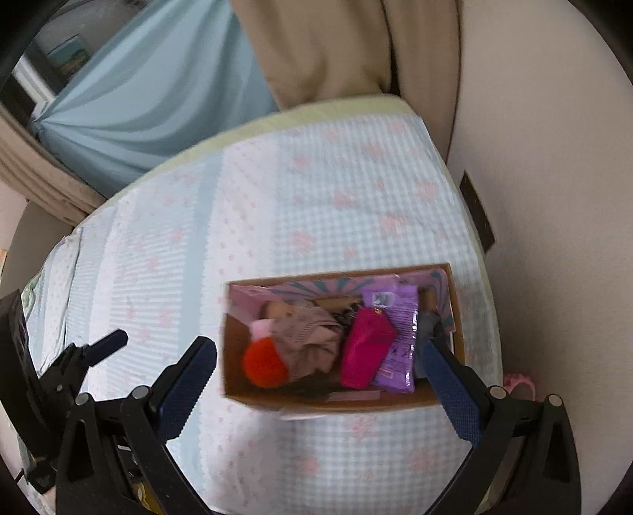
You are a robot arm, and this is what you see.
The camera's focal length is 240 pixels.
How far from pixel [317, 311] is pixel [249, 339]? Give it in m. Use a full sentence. The distance separating pixel [249, 339] and pixel [317, 311] is roughly 0.131 meters.
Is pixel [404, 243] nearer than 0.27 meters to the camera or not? no
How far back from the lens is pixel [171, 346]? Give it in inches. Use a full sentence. From the viewpoint of this photo, pixel [171, 346] is 17.3 inches away.
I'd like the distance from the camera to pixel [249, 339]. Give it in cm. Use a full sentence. Relative to the camera, pixel [249, 339] sits at a depth of 36.3 centimeters.
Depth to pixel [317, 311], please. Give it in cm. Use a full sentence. Looking through the camera, pixel [317, 311] is about 31.2 centimeters away.
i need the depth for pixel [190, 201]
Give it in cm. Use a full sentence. From where the picture was taken, pixel [190, 201] is about 57.8 centimeters away.
